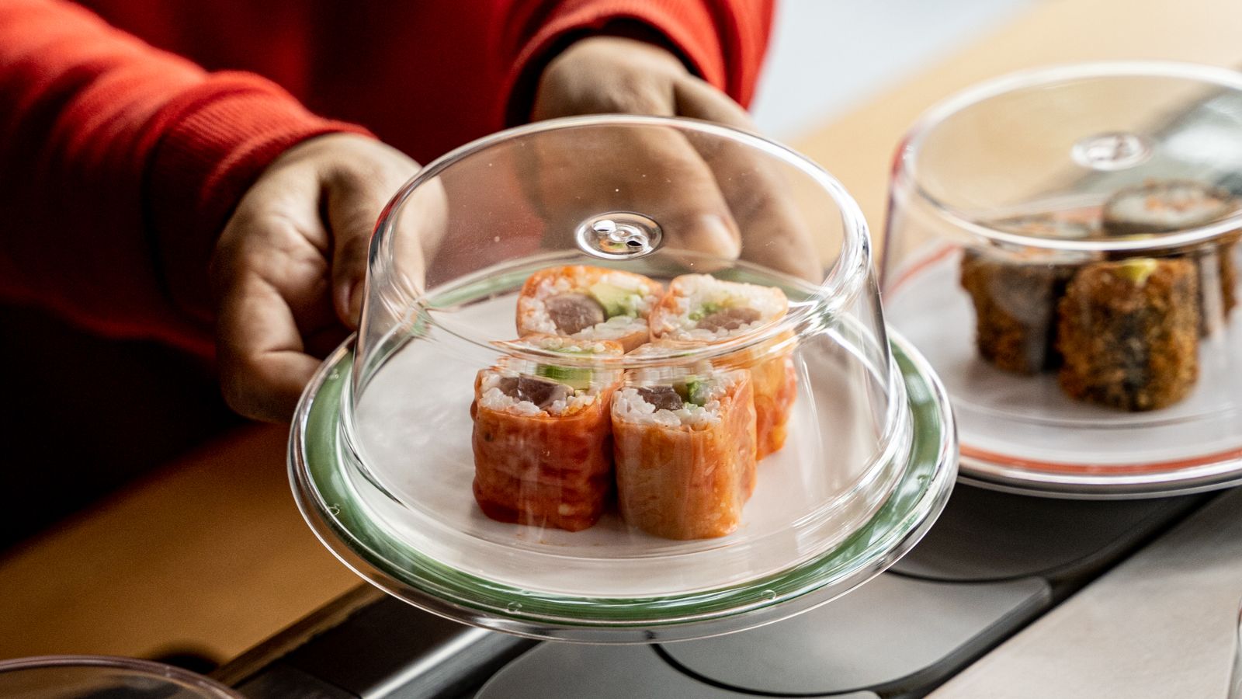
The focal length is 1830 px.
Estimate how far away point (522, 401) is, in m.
0.401
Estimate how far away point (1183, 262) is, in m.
0.495
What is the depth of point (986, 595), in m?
0.425
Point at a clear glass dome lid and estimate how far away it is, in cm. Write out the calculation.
Location: (622, 380)
Opposite edges: (310, 409), (931, 380)
Apparent span = sqrt((931 - 310)^2 + (409 - 380)^2) = 622 px
Real span ≈ 14.1 cm
Distance = focal length * real span / apparent span = 1830 * 14.1 / 622 = 41.5 cm
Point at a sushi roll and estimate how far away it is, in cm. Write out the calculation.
Location: (546, 436)
Opposite edges: (533, 523), (556, 336)
Apparent span = sqrt((556 - 533)^2 + (523 - 336)^2) = 188 px
Real span ≈ 4.1 cm
Distance = focal length * real span / apparent span = 1830 * 4.1 / 188 = 39.9 cm
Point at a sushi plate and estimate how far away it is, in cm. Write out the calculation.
Location: (583, 599)
Opposite edges: (320, 539), (916, 539)
Apparent span = 916 - 320 = 596 px
Real span ≈ 12.7 cm
Distance = focal length * real span / apparent span = 1830 * 12.7 / 596 = 39.0 cm
